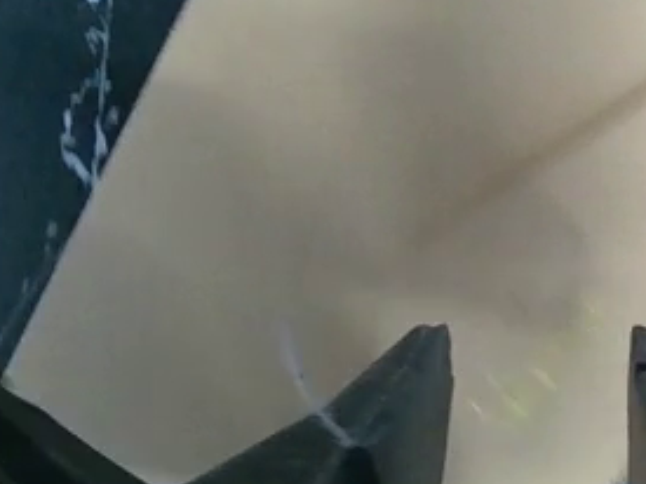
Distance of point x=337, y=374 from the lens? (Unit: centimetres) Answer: I'd estimate 19.6 cm.
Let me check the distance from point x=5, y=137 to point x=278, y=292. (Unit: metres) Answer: 0.054 m or so.
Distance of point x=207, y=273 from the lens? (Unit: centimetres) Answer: 19.5 cm from the camera.
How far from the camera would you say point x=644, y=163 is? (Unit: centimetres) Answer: It's roughly 16.5 cm from the lens.
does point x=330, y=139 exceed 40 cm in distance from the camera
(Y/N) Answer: N
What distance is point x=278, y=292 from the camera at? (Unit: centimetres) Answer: Approximately 19.2 cm.
